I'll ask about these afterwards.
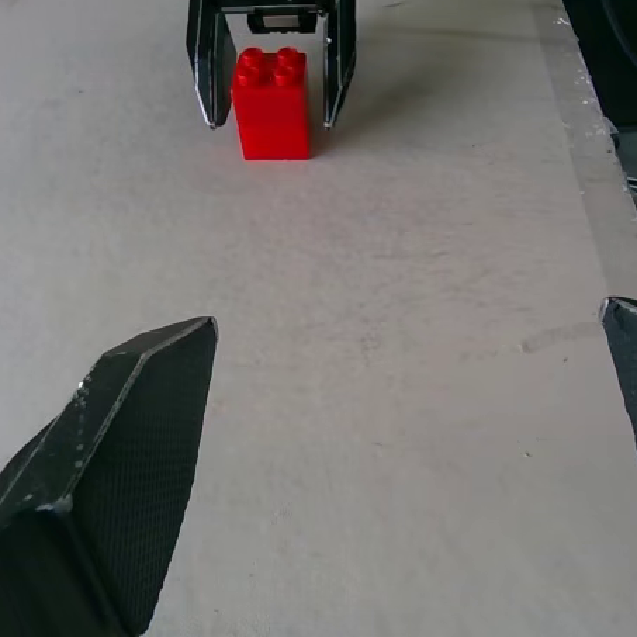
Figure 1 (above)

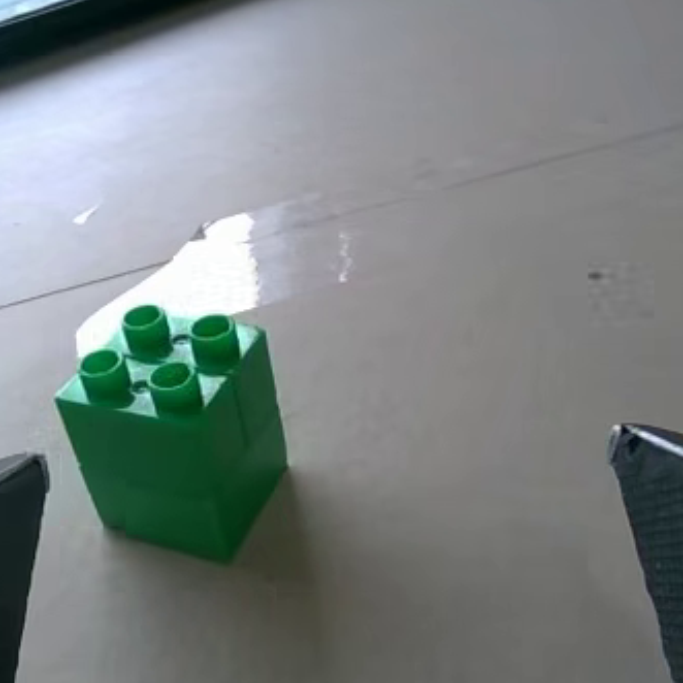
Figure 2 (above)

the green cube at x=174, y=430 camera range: 14.5 cm.
